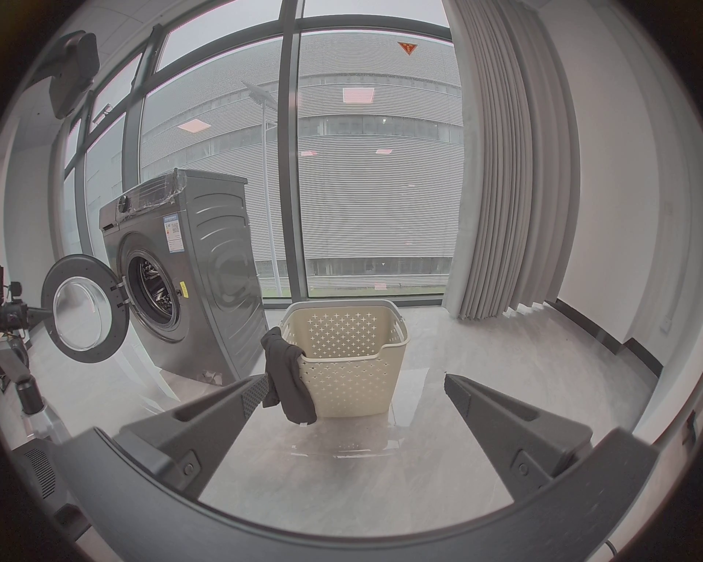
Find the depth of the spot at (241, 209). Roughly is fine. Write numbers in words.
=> seventy-one centimetres
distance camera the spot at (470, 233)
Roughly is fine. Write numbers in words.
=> ninety-three centimetres
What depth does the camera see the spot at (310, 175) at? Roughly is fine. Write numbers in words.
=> one hundred five centimetres
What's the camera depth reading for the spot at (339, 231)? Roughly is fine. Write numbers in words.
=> one hundred eighteen centimetres
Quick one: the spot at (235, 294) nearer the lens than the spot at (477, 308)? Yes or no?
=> yes
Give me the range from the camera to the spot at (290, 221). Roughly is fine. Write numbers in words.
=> one hundred three centimetres
